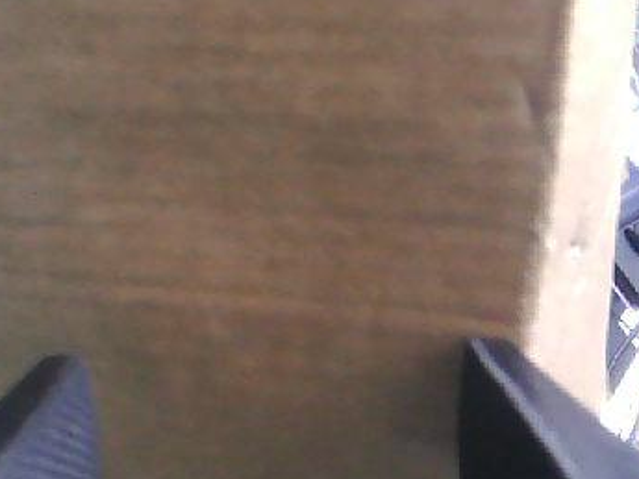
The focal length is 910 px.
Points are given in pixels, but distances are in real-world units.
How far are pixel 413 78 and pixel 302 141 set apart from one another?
0.60 inches

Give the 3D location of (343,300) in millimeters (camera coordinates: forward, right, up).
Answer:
(118, 3, -8)

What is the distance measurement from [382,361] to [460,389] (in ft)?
0.034

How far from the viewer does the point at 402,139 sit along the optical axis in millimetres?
108

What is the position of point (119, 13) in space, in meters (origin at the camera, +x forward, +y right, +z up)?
(0.106, -0.024, 0.027)

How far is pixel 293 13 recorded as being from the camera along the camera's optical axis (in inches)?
4.08

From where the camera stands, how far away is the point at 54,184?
11.6 cm

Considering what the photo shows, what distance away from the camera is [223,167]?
11.3 cm

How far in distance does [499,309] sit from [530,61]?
3.1cm

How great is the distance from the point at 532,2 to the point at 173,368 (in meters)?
0.067

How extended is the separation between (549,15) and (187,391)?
68mm

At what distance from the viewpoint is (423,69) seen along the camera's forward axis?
0.105 meters

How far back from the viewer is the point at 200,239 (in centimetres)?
11.7

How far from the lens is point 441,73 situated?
4.12 inches

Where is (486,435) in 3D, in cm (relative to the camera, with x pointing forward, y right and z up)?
(10.8, 1.9, -2.2)

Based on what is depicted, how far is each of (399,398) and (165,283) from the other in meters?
0.034

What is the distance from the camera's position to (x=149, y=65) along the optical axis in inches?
4.26

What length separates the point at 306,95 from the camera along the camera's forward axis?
10.8 centimetres
